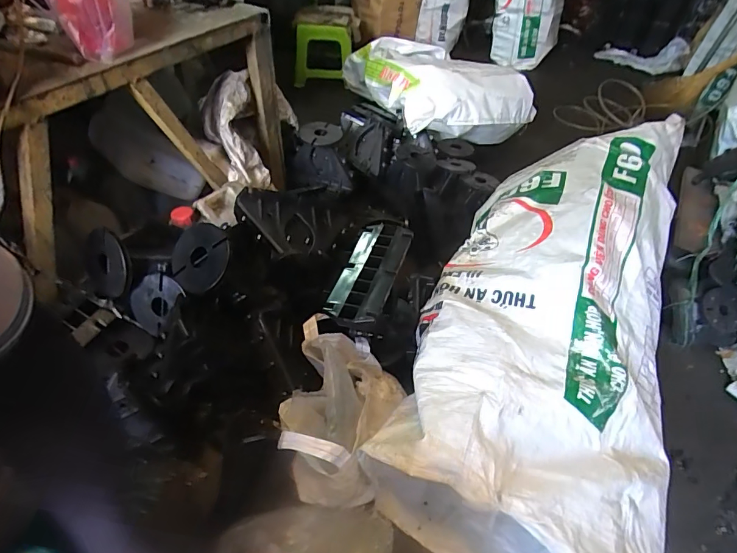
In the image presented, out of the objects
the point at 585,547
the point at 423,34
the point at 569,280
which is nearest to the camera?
the point at 585,547

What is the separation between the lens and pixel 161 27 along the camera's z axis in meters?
0.799

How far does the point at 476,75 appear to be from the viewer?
4.741 feet

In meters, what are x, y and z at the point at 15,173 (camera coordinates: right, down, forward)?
(-0.541, -0.157, 0.655)

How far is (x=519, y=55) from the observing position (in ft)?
7.930

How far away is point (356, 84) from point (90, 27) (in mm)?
1351

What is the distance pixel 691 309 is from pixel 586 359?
23.47 inches

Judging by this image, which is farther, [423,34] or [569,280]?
[423,34]

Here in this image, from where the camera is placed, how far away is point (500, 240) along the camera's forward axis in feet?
2.809

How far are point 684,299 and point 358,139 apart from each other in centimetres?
99.1

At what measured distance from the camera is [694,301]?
102.6 cm

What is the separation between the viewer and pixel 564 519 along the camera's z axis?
1.615 ft

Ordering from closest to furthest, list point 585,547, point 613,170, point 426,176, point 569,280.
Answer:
point 585,547 < point 569,280 < point 613,170 < point 426,176

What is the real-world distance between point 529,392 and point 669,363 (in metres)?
0.635

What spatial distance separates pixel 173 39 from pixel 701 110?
7.367 ft

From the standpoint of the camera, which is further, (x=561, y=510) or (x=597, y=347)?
(x=597, y=347)

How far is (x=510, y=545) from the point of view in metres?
0.704

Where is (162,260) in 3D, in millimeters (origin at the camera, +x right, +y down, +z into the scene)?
(-369, -29, 765)

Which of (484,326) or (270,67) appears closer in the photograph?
(484,326)

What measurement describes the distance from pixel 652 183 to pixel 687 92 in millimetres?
1490

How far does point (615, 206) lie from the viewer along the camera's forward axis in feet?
2.712

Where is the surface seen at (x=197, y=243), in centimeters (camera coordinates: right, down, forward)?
(-28.1, -5.4, 70.4)

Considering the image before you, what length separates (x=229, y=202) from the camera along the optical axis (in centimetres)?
95.3
